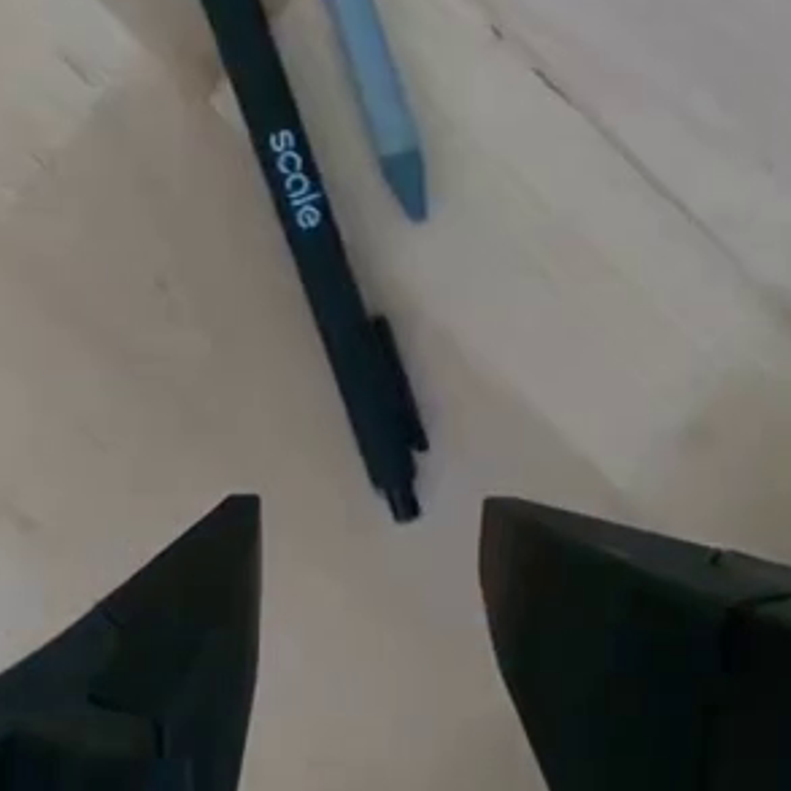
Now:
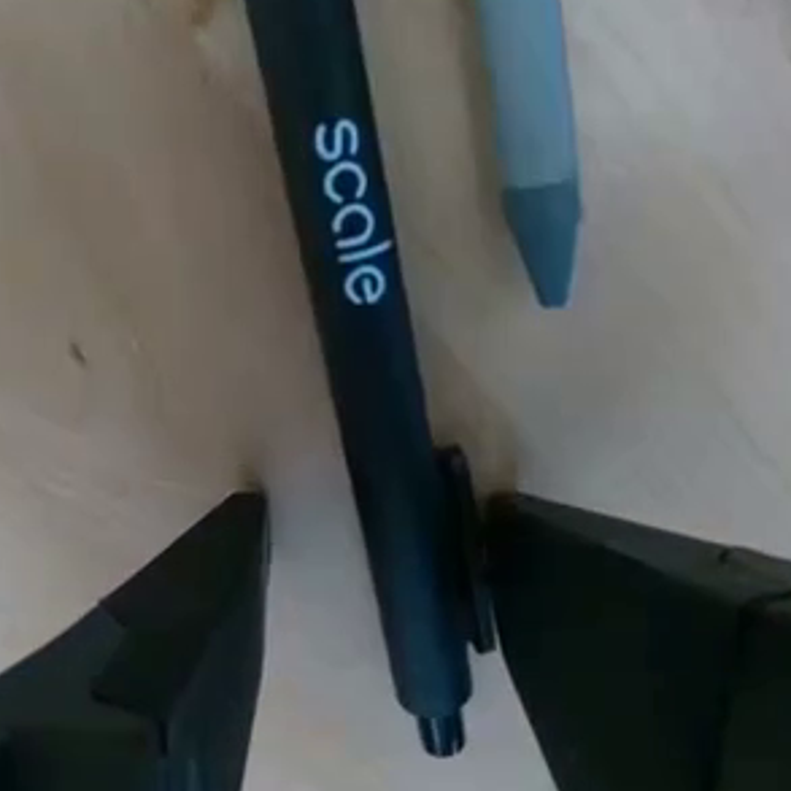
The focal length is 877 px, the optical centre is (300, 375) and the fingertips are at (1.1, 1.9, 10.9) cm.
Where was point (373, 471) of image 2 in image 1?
[326, 325]
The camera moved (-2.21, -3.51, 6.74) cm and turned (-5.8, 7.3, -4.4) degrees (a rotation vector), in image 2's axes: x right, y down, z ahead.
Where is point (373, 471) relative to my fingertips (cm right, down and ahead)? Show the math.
In image 1: (326, 325)
Lens distortion: small
Without the rotation = (326, 325) rotated by (5.8, -7.3, 4.4) degrees = (221, 233)
Parallax in y = 233 - 471 = -238 px
Pixels from centre = 233 - 375 = -142 px
Depth = (focal length × move down - pixels from centre × move ahead) / parallax = (877 × (-3.51) - (-142) × 6.74) / (-238) = (-3078.27 - (-957.08)) / (-238) = -2121.19 / (-238) = 8.9 cm
Right of the camera = (x - centre x) × depth / focal length = (373 - 300) × 8.9 / 877 = 0.7 cm
Down from the camera = (y - centre y) × depth / focal length = (471 - 375) × 8.9 / 877 = 1.0 cm
From the fingertips = (right, down, depth) - fingertips = (0.7, 1.0, 8.9) - (1.1, 1.9, 10.9) = (-0.4, -0.9, -2.0) cm
Would the fingertips close on that exact spot? maybe
